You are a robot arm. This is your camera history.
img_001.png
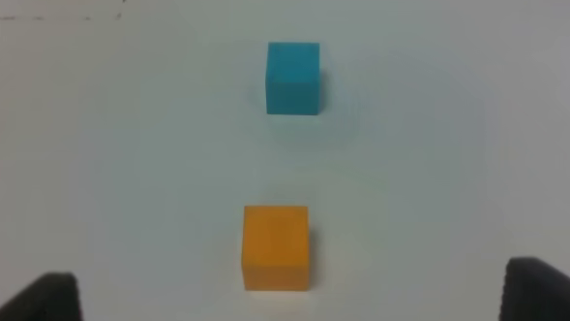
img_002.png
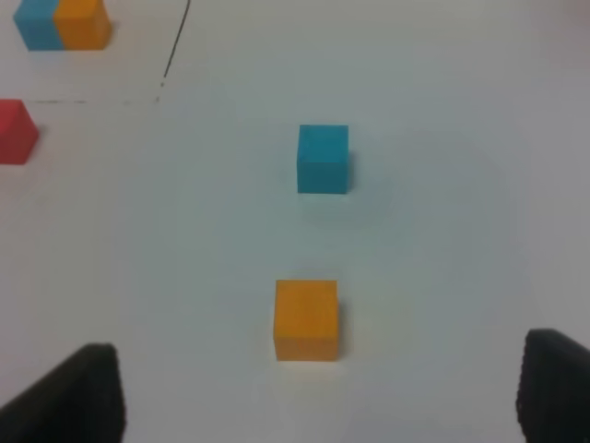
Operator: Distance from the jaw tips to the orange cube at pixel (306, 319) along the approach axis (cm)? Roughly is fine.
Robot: 17
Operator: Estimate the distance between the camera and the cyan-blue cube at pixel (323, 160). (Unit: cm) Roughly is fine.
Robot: 39
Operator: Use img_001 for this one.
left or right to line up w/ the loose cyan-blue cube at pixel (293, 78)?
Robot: right
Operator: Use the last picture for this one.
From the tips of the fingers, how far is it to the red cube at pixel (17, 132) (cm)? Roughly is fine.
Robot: 37
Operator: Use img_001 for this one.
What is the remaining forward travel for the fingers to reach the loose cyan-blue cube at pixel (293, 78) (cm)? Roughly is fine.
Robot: 27
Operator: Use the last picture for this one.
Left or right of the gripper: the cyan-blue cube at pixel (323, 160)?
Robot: right
